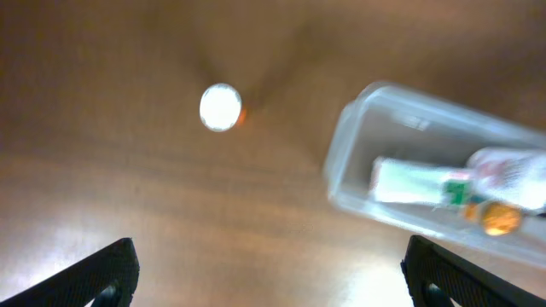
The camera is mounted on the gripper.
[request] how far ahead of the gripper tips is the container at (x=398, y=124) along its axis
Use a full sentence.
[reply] In the pointing direction, the distance still to close between the jaws and the container at (x=398, y=124) is 11.5 in.
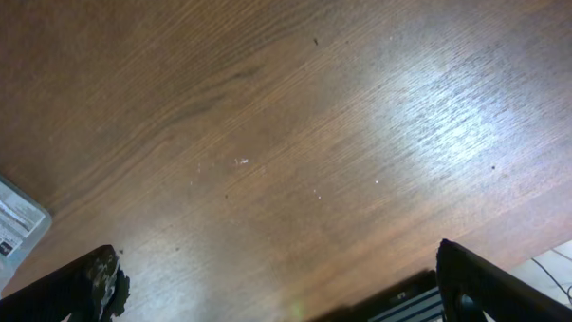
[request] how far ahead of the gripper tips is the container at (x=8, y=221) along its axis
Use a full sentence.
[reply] In the pointing direction, the distance still to close between the jaws and the container is 5.7 in.
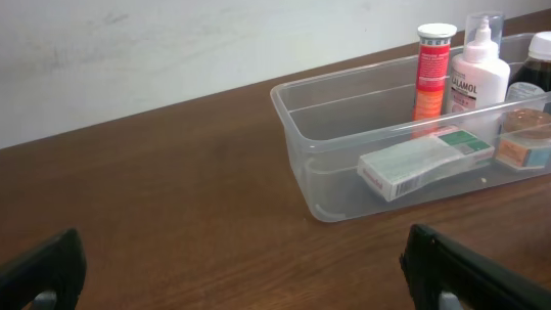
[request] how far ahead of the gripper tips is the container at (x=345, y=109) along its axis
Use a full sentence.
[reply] In the pointing direction, the distance still to close between the jaws and the container at (x=345, y=109) is 11.6 in.
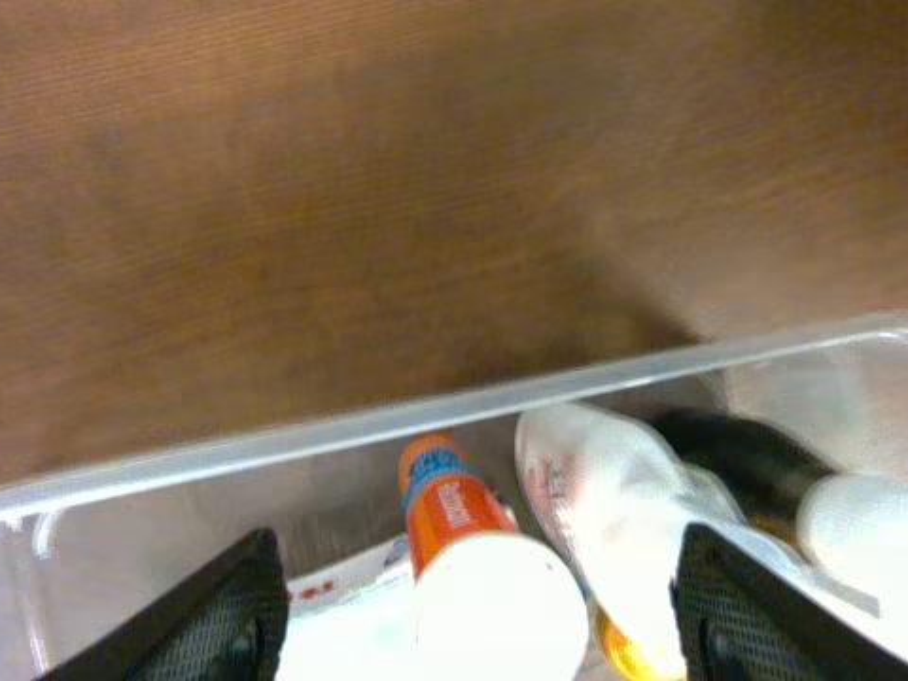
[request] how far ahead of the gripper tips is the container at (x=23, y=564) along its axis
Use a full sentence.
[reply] In the pointing direction, the distance still to close between the jaws and the container at (x=23, y=564) is 3.9 in.
